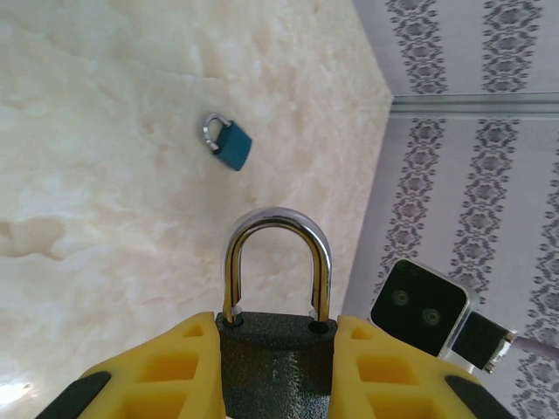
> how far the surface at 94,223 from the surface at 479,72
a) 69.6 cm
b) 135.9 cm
a) 69.6 cm
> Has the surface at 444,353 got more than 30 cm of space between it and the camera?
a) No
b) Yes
a) No
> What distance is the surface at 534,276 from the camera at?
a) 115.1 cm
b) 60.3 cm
b) 60.3 cm
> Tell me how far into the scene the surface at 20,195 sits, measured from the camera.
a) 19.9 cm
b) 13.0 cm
a) 19.9 cm
